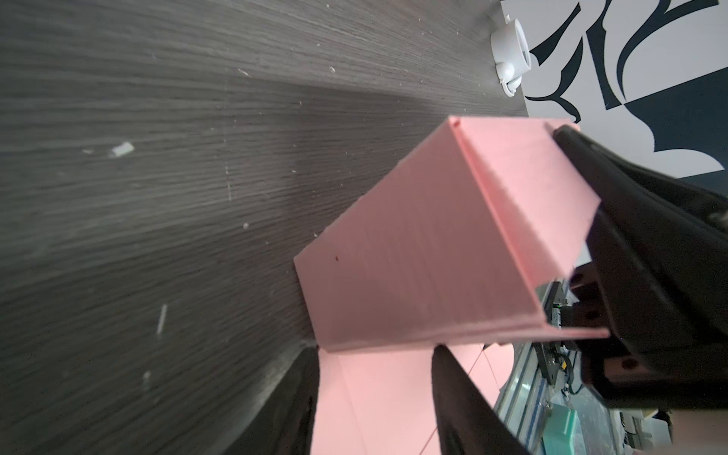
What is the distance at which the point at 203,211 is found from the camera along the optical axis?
0.339 ft

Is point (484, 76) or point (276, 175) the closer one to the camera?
point (276, 175)

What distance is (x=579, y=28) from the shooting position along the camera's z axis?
54.7 centimetres

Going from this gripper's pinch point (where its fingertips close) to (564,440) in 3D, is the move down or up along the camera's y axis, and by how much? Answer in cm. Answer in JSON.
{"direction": "down", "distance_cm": 18.9}

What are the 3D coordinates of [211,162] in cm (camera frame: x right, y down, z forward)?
(-6.9, -2.2, 10.8)

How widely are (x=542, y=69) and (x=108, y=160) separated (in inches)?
30.56

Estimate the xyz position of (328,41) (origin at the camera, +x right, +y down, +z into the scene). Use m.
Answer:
(-0.030, -0.109, 0.169)

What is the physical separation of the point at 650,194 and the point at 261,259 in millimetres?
152

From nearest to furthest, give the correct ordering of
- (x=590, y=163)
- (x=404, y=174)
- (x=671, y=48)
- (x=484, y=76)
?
(x=404, y=174) → (x=590, y=163) → (x=484, y=76) → (x=671, y=48)

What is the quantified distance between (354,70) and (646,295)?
0.625ft

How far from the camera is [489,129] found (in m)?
0.07

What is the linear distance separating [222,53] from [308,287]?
4.34 inches

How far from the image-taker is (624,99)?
20.65 inches

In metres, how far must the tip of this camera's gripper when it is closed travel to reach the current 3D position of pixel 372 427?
0.08

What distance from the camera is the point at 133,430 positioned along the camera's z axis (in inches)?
3.18

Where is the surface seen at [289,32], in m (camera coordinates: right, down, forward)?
(-0.049, -0.100, 0.148)

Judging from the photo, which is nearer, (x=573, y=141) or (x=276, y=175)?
(x=573, y=141)

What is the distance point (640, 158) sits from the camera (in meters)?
0.53

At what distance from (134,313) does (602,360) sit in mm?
193

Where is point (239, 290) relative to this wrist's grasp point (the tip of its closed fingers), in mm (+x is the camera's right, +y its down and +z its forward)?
(-56, -22, 14)

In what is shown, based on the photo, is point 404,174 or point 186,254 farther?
point 186,254

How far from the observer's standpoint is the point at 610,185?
0.303 feet

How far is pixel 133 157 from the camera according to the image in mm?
91

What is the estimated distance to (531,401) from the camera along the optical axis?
31.1 cm

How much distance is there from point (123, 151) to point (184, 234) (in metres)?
0.03

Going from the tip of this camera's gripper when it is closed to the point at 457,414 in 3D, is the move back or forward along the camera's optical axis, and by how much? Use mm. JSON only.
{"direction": "back", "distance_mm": 26}

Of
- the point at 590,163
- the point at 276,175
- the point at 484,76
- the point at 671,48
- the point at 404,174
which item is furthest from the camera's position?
the point at 671,48
